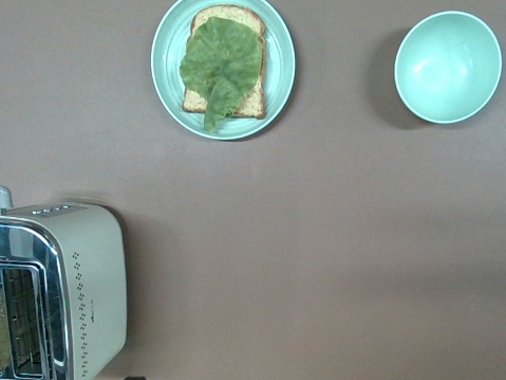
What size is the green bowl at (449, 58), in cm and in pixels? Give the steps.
True size ≈ 13.6 cm
Opposite edges: (411, 30), (485, 104)
Size in the image = sqrt((485 - 411)^2 + (104 - 30)^2) = 105 px
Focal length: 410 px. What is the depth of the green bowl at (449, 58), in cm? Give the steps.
Distance = focal length * true size / size in the image = 410 * 13.6 / 105 = 53.1 cm
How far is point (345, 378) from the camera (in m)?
0.674
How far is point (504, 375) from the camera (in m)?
0.662
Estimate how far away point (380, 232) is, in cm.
62.1
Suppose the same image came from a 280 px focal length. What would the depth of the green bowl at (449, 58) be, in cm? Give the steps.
Distance = focal length * true size / size in the image = 280 * 13.6 / 105 = 36.3 cm
